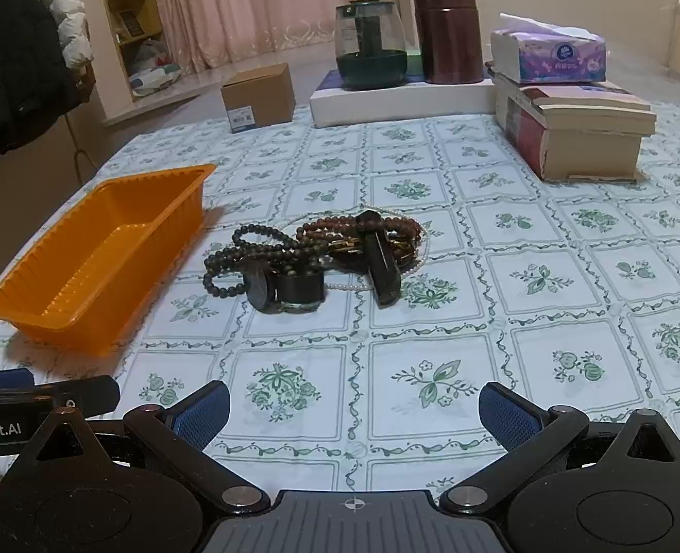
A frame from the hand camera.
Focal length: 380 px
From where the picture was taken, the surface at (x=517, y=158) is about 449 millimeters away.
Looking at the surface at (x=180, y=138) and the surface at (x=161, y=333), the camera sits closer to the surface at (x=161, y=333).
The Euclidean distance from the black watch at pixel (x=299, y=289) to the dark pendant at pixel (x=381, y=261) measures 67 millimeters.
